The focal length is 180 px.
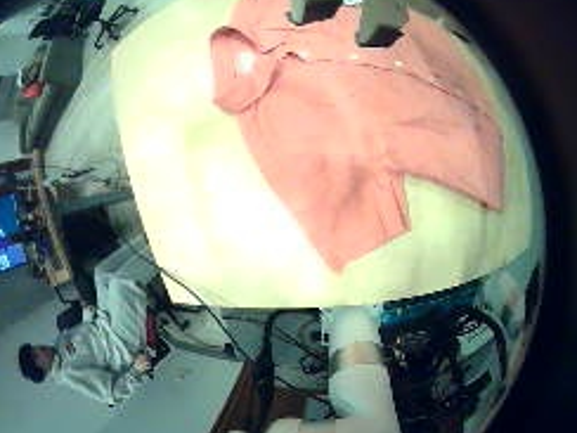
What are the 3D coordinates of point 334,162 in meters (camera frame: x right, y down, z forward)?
(0.069, -0.079, 0.265)

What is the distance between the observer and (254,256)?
306 millimetres

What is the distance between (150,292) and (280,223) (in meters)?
1.58

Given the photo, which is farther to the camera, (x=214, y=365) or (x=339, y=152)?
(x=214, y=365)

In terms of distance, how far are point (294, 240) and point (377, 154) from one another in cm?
18.1

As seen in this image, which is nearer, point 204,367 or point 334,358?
point 334,358

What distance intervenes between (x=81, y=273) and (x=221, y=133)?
186.6cm

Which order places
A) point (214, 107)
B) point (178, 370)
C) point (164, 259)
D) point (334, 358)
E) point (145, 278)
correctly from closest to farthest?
1. point (334, 358)
2. point (214, 107)
3. point (164, 259)
4. point (145, 278)
5. point (178, 370)

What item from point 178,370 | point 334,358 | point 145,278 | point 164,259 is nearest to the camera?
point 334,358

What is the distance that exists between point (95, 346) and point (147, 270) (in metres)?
0.56

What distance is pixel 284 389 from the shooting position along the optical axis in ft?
3.38

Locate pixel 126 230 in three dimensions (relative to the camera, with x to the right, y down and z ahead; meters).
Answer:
(-1.488, 0.090, 1.190)

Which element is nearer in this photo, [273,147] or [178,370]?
[273,147]

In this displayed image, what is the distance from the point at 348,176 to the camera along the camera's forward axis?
0.27 metres

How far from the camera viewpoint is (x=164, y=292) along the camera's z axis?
4.087ft

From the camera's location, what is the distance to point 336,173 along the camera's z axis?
0.27 m

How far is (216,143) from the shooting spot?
0.887 feet

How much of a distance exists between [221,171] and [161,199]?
0.15 metres

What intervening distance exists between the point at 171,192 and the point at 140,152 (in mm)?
126

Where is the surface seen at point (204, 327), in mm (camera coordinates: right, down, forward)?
(-718, 1034, 1298)

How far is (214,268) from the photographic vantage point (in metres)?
0.32

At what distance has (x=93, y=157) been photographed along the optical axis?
109.8cm

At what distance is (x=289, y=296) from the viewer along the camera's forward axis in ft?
1.03
